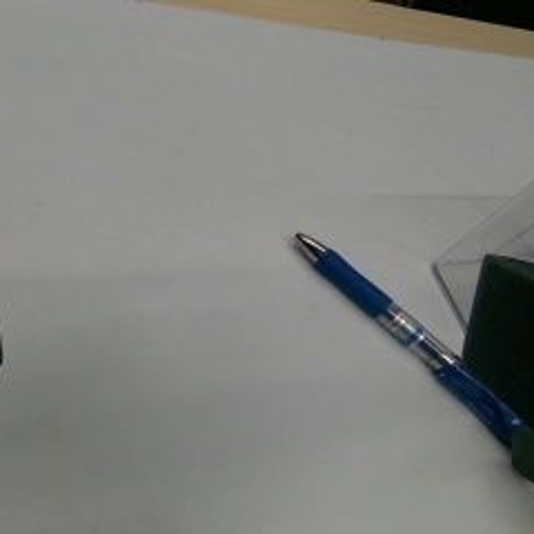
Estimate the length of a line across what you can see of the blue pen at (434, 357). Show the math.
Actual size ≈ 12.8 cm
Edge pixels: (301, 233), (513, 430)
Size in the image = sqrt((513 - 301)^2 + (430 - 233)^2) = 289 px
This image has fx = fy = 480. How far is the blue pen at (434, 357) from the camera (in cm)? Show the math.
Depth = focal length * actual size / size in the image = 480 * 12.8 / 289 = 21.3 cm
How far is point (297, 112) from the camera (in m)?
0.302
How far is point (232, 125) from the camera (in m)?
0.278
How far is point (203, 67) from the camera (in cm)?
30.0
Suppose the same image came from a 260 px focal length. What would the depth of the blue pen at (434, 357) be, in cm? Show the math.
Depth = focal length * actual size / size in the image = 260 * 12.8 / 289 = 11.5 cm
